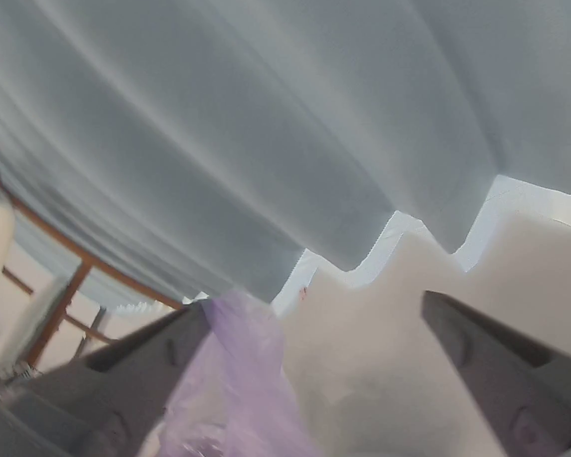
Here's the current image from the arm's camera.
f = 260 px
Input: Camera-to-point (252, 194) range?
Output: 34.4 centimetres.
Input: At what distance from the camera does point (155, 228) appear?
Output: 45.1 centimetres.
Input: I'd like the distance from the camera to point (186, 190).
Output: 44.7 centimetres.
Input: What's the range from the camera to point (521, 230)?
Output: 24.5 centimetres.
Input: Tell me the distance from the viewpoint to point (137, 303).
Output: 148.6 centimetres.
